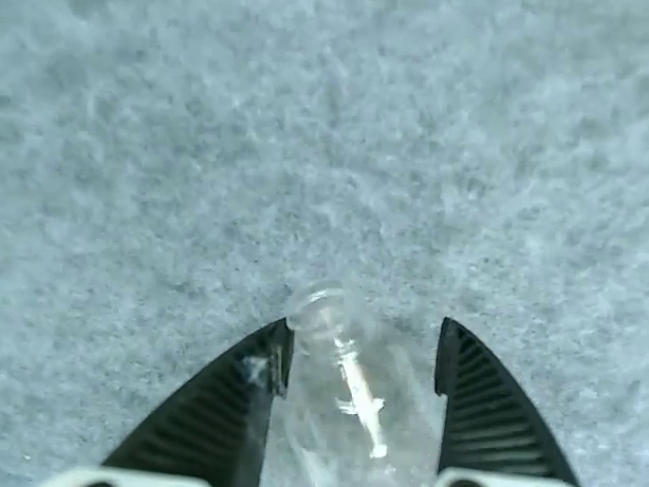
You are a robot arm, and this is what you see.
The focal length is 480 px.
- Can you see whether the spot at pixel (339, 108) or the spot at pixel (224, 326) is farther from the camera?
= spot at pixel (224, 326)
- How far from the camera would you say the spot at pixel (62, 254) is? Give it in mm. Roughly is fine. Digits only.
= 137
- please estimate depth for the spot at pixel (301, 224)
Give it in mm. Roughly is fine. Digits only.
= 124
